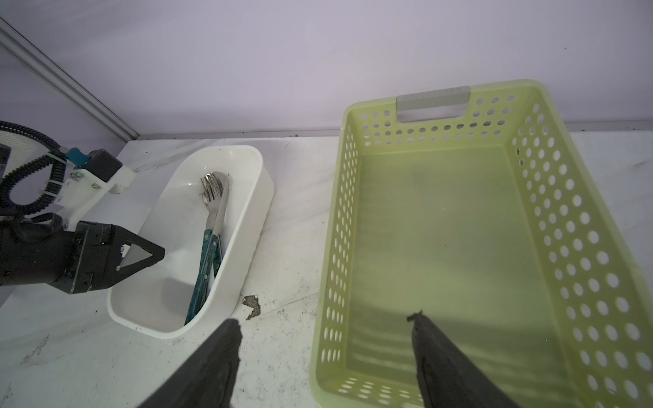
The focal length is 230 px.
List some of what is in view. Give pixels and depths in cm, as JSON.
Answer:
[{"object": "dark crumb", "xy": [252, 305], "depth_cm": 29.4}, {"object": "green basket", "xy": [551, 211], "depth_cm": 21.5}]

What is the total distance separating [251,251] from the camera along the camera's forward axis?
31.5cm

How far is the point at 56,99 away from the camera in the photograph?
51.3cm

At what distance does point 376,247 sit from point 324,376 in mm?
141

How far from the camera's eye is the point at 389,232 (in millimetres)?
286

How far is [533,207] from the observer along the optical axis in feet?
0.792

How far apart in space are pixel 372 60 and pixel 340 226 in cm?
22.2

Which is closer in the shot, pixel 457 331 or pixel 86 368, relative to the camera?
pixel 457 331

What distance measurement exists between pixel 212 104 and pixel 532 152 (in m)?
0.516

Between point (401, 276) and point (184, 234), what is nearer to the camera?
point (401, 276)

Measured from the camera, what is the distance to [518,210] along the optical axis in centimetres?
25.7

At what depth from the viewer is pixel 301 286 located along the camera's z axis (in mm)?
288

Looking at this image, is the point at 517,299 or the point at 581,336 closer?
the point at 581,336

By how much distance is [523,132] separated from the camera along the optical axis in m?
0.259

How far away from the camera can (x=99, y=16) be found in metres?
0.368

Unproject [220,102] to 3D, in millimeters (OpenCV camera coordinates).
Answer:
(-203, -176, 456)

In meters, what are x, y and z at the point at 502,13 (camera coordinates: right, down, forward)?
(0.190, -0.181, 0.241)

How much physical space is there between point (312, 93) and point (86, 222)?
334 millimetres
